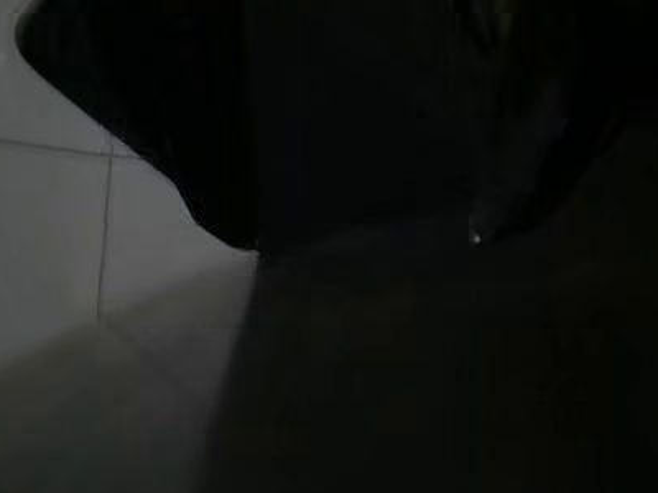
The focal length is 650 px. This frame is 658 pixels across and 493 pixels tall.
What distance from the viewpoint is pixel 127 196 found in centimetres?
75.9

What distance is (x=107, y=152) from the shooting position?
29.53 inches

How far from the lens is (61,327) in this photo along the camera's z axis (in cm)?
79.0

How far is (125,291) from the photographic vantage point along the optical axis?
2.547 ft

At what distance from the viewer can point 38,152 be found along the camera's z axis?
29.88 inches

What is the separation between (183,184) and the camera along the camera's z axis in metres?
0.092

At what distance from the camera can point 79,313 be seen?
789 mm

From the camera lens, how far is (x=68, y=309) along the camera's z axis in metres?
0.789

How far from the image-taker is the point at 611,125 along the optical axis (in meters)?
0.082
